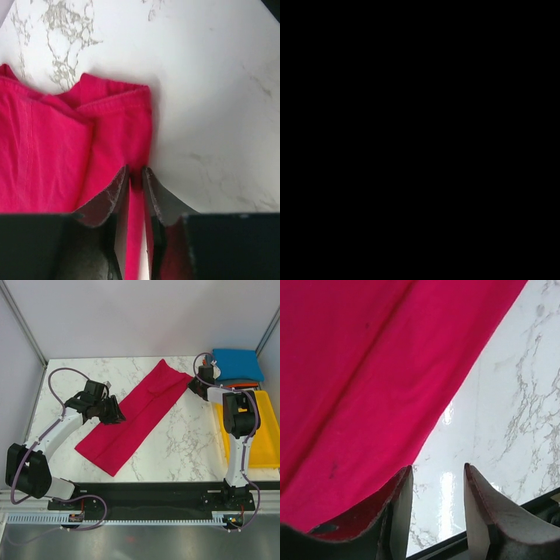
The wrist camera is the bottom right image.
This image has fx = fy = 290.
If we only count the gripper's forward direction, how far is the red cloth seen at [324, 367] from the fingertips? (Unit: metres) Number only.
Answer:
0.099
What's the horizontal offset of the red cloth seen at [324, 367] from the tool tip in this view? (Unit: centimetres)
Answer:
8.5 left
